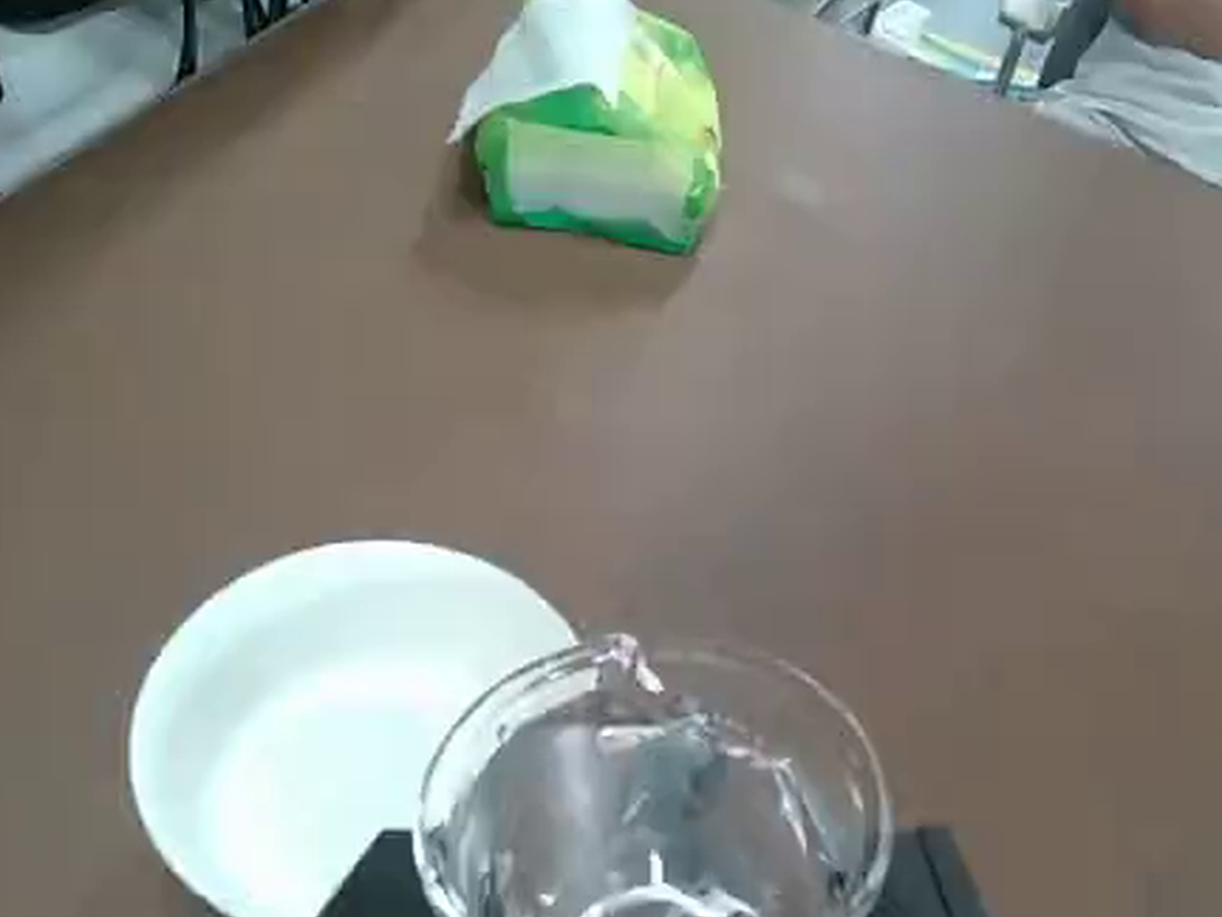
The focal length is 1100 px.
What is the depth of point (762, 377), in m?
0.488
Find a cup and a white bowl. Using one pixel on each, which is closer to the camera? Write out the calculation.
Cup: at (567, 813), depth ~ 14.8 cm
White bowl: at (295, 708), depth ~ 31.3 cm
Depths: 14.8 < 31.3
Closer: cup
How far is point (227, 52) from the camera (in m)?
0.538
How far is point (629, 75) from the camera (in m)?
0.486
